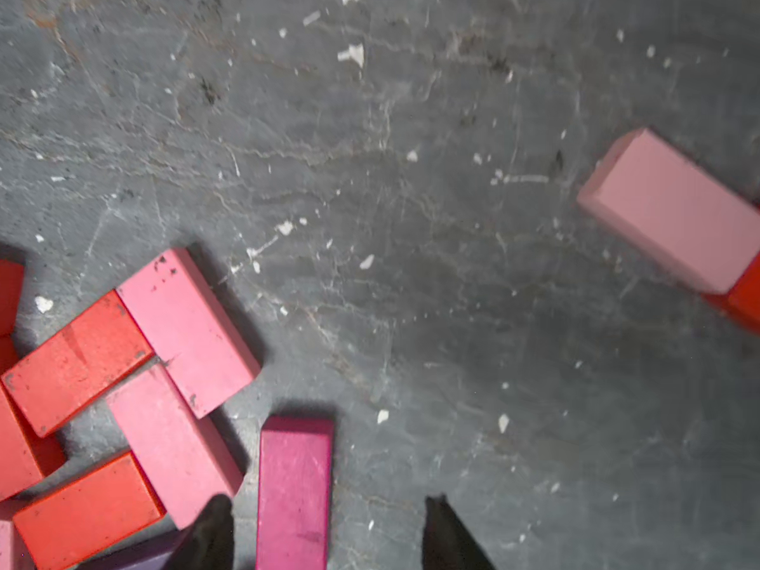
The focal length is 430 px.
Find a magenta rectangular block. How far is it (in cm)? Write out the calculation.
Pixel: (298, 440)
Edge pixels: (258, 500), (329, 504)
Size in the image = sqrt((329 - 258)**2 + (504 - 500)**2) = 71 px
Physical size ~ 2.9 cm
Depth = focal length * physical size / size in the image = 430 * 2.9 / 71 = 17.6 cm
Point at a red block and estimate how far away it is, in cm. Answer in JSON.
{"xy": [10, 458], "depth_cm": 18.0}
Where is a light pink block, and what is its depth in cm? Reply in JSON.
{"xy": [649, 194], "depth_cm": 15.9}
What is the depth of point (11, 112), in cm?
18.8
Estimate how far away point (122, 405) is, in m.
0.176
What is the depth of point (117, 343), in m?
0.176
